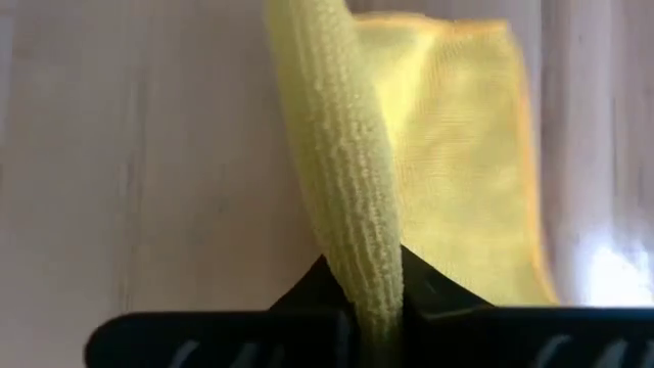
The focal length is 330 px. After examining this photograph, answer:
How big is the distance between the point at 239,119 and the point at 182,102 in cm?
2.2

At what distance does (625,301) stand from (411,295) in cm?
17.5

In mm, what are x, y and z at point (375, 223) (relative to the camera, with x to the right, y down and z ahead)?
(11, 9, 76)

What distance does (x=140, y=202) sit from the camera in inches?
4.74

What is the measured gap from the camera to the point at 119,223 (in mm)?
119

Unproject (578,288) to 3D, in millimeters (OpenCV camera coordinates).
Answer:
(123, 51, 161)

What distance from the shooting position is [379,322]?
6.8 centimetres

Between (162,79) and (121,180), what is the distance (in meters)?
0.040

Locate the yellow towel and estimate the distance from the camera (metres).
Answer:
[450,153], 0.142 metres

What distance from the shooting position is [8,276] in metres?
0.111

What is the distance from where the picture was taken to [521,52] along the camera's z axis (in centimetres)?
15.9

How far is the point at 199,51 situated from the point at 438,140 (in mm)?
103

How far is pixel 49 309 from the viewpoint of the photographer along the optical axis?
113 millimetres

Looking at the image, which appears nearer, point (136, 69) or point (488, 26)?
point (136, 69)

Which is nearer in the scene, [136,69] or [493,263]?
[136,69]

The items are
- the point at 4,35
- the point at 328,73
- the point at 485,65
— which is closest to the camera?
the point at 328,73

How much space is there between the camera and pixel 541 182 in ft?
0.521

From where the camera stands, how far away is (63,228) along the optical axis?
115 mm
